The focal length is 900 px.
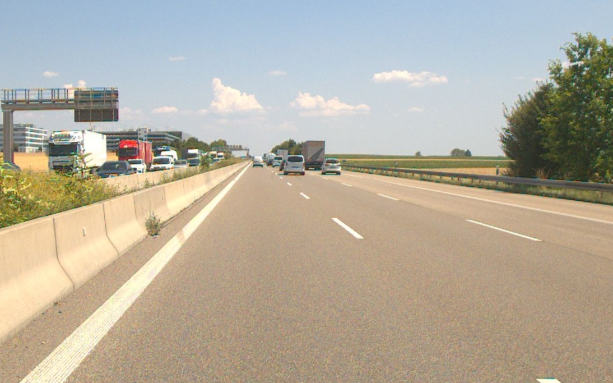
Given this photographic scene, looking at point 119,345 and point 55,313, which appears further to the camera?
point 55,313

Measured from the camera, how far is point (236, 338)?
7.73 m

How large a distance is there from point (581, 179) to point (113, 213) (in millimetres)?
36812

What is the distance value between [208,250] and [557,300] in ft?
21.6

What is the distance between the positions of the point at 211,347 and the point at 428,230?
1311 centimetres

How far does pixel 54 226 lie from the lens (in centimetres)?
1017

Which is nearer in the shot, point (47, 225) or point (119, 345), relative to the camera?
point (119, 345)

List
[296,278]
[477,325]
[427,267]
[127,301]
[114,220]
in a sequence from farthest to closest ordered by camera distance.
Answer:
[114,220], [427,267], [296,278], [127,301], [477,325]

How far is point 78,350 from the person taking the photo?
285 inches

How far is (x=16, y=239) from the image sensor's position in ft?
27.9

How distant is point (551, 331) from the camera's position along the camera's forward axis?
27.3 ft

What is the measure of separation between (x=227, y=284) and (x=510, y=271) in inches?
169

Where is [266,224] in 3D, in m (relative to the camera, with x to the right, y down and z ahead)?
(-0.95, 0.73, 21.26)

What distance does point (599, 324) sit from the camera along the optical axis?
350 inches

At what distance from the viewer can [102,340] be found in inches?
301

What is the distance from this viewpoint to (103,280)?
1130 centimetres

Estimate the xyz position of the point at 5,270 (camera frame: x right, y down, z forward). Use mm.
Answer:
(-2699, 668, 8046)

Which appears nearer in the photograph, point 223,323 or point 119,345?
point 119,345

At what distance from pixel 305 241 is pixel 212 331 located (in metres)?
8.86

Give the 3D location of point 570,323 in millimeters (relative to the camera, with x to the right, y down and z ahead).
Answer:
(2509, 1193, 8742)

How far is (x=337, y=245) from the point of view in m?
16.1

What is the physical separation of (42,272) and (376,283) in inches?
164

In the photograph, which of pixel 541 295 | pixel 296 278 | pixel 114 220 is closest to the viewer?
pixel 541 295
